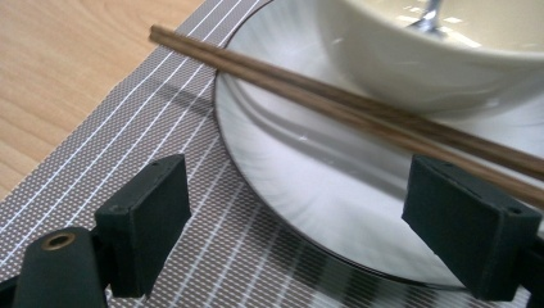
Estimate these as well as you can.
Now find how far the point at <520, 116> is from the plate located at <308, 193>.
12.1 centimetres

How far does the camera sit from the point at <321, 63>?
16.6 centimetres

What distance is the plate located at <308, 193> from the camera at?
12.6 centimetres

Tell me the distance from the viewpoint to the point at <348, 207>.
12.4 centimetres

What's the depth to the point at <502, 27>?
14.4 centimetres

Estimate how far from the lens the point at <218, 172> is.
14.1 centimetres

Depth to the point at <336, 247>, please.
9.6 centimetres

